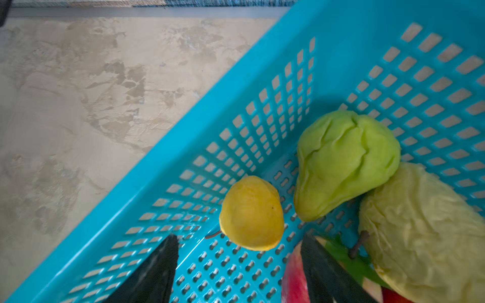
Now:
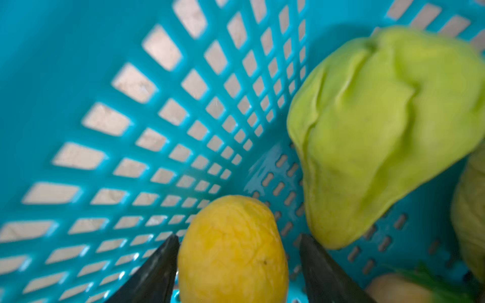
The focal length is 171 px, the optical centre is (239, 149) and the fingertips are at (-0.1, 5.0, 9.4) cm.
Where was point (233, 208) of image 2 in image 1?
[257, 180]
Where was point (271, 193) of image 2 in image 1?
[279, 184]
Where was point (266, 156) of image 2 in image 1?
[278, 160]
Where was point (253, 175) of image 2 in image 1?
[269, 171]
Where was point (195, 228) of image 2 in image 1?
[236, 187]
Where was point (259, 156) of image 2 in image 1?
[274, 160]
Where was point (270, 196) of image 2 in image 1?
[279, 186]
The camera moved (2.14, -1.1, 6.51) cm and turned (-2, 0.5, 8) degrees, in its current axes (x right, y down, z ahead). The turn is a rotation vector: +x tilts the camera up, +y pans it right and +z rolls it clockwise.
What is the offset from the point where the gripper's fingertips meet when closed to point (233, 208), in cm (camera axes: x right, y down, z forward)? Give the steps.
In image 1: (257, 180)
Lens distortion: small
Without the rotation = (257, 180) rotated by (2, -0.5, -8) degrees = (259, 171)
Disparity in y = 171 - 208 = -37 px
Pixels from centre = 171 - 149 = 22 px
Depth = (focal length * move down - pixels from centre * move ahead) / disparity = (171 * (-1.1) - 22 * 6.51) / (-37) = (-188.1 - 143.22) / (-37) = -331.32 / (-37) = 9.0 cm
Right of the camera: about -0.3 cm
Down from the camera: about 2.9 cm
From the fingertips = (right, down, depth) - fingertips = (-0.3, 2.9, 9.0) - (-0.1, 5.0, 9.4) = (-0.2, -2.1, -0.4) cm
Between the fingers? no
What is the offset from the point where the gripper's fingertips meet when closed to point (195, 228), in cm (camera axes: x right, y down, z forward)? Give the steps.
In image 1: (236, 187)
Lens distortion: small
Without the rotation = (236, 187) rotated by (2, -0.5, -8) degrees = (239, 181)
Disparity in y = 181 - 228 = -47 px
Pixels from centre = 181 - 149 = 32 px
Depth = (focal length * move down - pixels from centre * move ahead) / disparity = (171 * (-1.1) - 32 * 6.51) / (-47) = (-188.1 - 208.32) / (-47) = -396.42 / (-47) = 8.4 cm
Right of the camera: about -2.2 cm
Down from the camera: about 3.7 cm
From the fingertips = (right, down, depth) - fingertips = (-2.2, 3.7, 8.4) - (-0.1, 5.0, 9.4) = (-2.1, -1.3, -1.0) cm
Between the fingers? maybe
